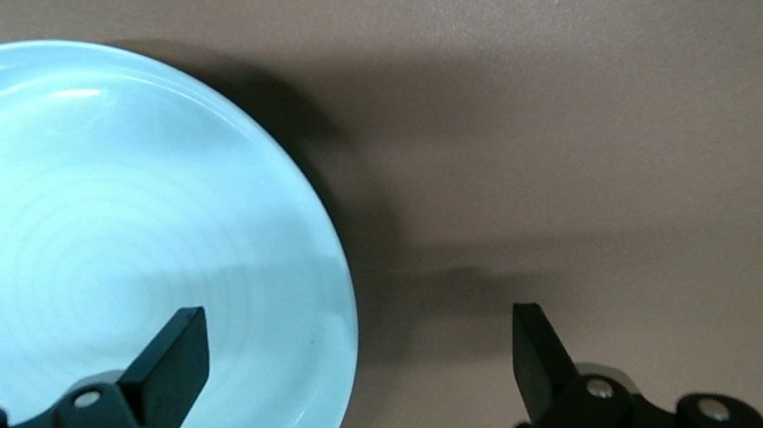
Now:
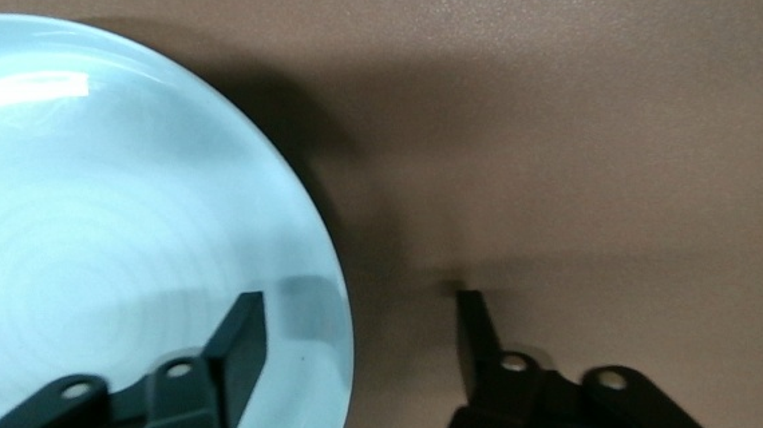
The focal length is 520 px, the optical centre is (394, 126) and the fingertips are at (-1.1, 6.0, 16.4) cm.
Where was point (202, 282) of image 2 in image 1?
[218, 264]
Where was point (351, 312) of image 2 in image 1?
[354, 289]
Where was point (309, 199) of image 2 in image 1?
[311, 189]
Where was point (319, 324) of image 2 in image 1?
[322, 299]
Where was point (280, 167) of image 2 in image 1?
[283, 161]
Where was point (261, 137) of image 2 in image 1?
[265, 135]
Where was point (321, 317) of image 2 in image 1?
[326, 295]
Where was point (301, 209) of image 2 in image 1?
[304, 198]
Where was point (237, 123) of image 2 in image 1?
[248, 127]
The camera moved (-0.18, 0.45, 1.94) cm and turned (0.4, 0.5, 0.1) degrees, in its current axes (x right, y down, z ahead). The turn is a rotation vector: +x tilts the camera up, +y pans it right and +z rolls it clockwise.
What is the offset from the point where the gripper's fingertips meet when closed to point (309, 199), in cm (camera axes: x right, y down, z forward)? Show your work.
In image 1: (311, 189)
Lens distortion: small
With the camera's turn undone = (311, 189) rotated by (-0.4, -0.5, -0.1) degrees = (306, 193)
Disparity in y = 193 - 199 = -6 px, too small to triangulate
Depth by eye: about 15.0 cm
Right of the camera = (x - centre x) * depth / focal length = (309 - 394) * 15.0 / 520 = -2.5 cm
Down from the camera = (y - centre y) * depth / focal length = (199 - 126) * 15.0 / 520 = 2.1 cm
Offset = (right, down, depth) - fingertips = (-2.5, 2.1, 15.0) - (-1.1, 6.0, 16.4) = (-1.4, -3.9, -1.4) cm
Is that point where the fingertips would close? no
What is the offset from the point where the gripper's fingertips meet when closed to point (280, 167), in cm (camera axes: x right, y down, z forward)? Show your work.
In image 1: (283, 161)
Lens distortion: too large to triangulate
Depth by eye: about 14.8 cm
Right of the camera = (x - centre x) * depth / focal length = (280 - 394) * 14.8 / 520 = -3.2 cm
Down from the camera = (y - centre y) * depth / focal length = (167 - 126) * 14.8 / 520 = 1.2 cm
Offset = (right, down, depth) - fingertips = (-3.2, 1.2, 14.8) - (-1.1, 6.0, 16.4) = (-2.1, -4.8, -1.6) cm
Is that point where the fingertips would close? no
